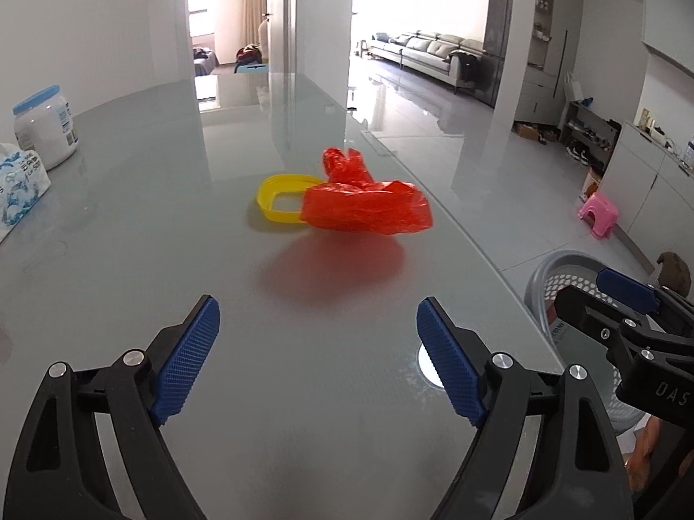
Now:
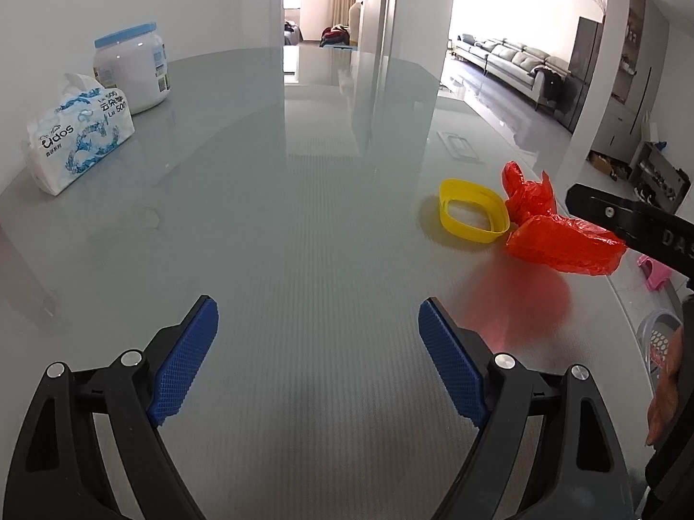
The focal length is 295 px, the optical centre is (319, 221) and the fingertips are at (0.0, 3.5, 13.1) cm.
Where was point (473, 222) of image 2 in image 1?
[295, 207]
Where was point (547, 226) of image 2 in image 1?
[324, 194]
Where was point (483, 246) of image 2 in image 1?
[303, 225]
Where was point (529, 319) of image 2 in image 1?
[344, 281]
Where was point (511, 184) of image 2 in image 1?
[327, 167]
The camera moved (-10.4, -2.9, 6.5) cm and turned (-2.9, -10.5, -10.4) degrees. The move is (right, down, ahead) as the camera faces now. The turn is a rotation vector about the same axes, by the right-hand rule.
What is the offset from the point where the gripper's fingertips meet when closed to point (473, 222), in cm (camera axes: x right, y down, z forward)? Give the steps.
In image 1: (295, 207)
Lens distortion: too large to triangulate
Depth by eye ≈ 25.1 cm
Right of the camera ≈ 14.5 cm
Down from the camera ≈ 0.0 cm
Offset = (right, down, depth) - fingertips = (14.5, 0.0, 25.1) - (0.0, 3.5, 13.1) = (14.5, -3.5, 12.0) cm
Between the fingers? no
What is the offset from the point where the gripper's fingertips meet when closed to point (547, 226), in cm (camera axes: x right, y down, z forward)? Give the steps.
In image 1: (324, 194)
Lens distortion: too large to triangulate
Depth by eye ≈ 17.5 cm
Right of the camera ≈ 17.4 cm
Down from the camera ≈ 0.4 cm
Offset = (right, down, depth) - fingertips = (17.4, 0.4, 17.5) - (0.0, 3.5, 13.1) = (17.4, -3.1, 4.4) cm
Between the fingers? no
